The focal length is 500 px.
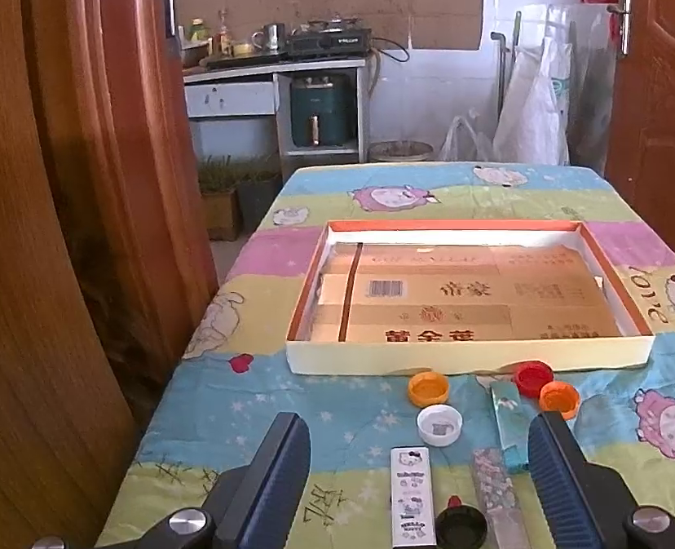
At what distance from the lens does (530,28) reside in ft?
6.641

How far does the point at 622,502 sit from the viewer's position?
0.074 m

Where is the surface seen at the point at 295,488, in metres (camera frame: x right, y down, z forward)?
(-0.011, 0.048, 0.106)

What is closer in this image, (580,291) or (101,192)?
(101,192)

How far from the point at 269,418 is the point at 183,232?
0.199 meters

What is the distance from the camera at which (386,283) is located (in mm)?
497

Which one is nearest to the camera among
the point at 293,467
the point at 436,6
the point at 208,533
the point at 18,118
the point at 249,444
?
the point at 208,533

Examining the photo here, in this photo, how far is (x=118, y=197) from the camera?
1.189 feet

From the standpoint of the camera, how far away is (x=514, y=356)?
1.190 feet

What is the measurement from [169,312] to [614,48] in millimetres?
1244

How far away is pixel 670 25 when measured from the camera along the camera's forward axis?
0.793m

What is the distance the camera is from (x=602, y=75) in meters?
1.580

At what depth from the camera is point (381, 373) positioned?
38.5cm

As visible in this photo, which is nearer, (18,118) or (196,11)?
(18,118)

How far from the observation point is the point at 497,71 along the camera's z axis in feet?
6.943

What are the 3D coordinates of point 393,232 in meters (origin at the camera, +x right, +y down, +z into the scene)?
(0.063, -0.047, 0.569)

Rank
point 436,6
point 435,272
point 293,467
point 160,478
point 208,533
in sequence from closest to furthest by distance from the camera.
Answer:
point 208,533 < point 293,467 < point 160,478 < point 435,272 < point 436,6

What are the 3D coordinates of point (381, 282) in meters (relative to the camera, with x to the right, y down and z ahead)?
(0.044, 0.008, 0.498)

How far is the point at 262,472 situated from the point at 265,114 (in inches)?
76.78

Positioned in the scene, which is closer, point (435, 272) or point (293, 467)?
point (293, 467)

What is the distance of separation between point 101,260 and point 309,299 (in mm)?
194

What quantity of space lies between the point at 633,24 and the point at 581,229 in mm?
827

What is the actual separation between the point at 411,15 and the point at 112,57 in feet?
6.834
